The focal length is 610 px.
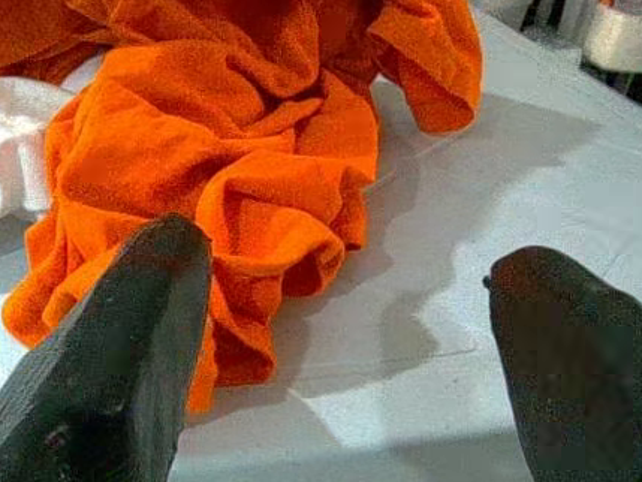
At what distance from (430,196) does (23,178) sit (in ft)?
0.631

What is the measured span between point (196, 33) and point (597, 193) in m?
0.231

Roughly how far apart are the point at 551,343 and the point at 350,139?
170 millimetres

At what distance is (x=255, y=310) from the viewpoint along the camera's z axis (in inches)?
7.07

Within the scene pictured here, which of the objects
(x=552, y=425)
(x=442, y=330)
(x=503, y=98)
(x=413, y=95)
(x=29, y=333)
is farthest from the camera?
(x=503, y=98)

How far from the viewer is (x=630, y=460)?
0.064 metres

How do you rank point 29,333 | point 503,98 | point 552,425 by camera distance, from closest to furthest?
point 552,425, point 29,333, point 503,98

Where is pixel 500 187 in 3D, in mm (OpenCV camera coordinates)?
(96, -29, 328)

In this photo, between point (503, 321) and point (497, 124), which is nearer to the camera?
point (503, 321)

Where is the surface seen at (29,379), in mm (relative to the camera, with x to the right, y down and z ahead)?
(-31, 15, 62)

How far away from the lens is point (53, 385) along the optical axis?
0.060 meters

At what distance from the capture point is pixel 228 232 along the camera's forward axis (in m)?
0.175

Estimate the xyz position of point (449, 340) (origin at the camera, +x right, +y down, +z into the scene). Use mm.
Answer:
(47, 36, 222)

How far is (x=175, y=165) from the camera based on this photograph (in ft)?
0.567

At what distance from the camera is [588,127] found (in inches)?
16.46

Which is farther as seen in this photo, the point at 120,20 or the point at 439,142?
the point at 439,142

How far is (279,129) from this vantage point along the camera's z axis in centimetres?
22.8

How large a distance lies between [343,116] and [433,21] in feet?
0.255

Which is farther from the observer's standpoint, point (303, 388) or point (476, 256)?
point (476, 256)

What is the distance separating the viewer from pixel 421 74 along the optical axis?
1.058 ft

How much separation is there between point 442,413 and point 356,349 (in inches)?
1.44

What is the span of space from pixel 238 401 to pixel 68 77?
0.153m

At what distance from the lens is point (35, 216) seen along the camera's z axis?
8.52 inches
